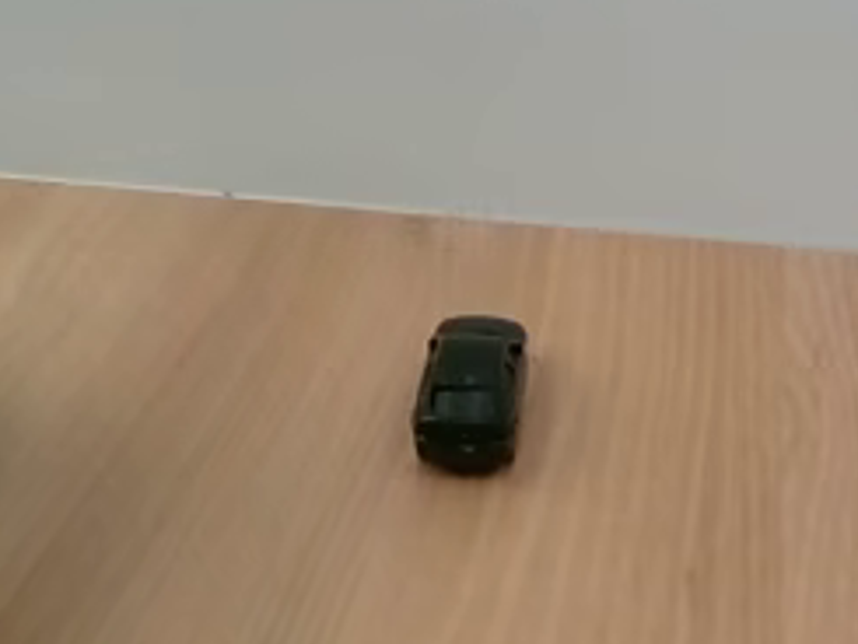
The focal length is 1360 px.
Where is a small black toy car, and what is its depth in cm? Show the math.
Pixel: (474, 355)
Edge pixels: (421, 386), (518, 400)
Span in pixels = √((518 - 421)² + (400 - 386)²) = 98 px
Physical span ≈ 2.7 cm
Distance = focal length · physical span / span in pixels = 1360 · 2.7 / 98 = 37.5 cm
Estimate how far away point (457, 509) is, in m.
0.355
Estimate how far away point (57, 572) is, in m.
0.326
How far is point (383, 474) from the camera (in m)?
0.364
